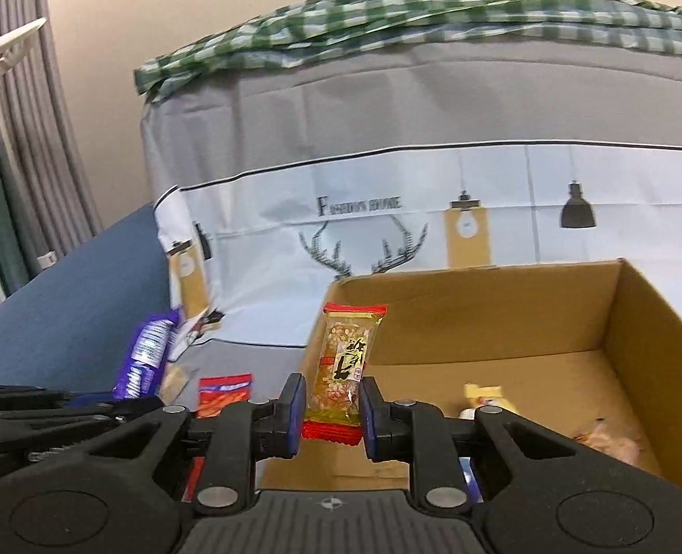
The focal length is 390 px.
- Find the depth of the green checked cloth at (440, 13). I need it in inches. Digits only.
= 18.0
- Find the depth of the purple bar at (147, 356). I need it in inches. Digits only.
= 8.4
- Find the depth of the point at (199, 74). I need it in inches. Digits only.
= 21.4
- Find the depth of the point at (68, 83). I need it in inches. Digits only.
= 29.8
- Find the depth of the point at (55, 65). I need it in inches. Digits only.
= 27.8
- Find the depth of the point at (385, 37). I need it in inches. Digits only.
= 19.4
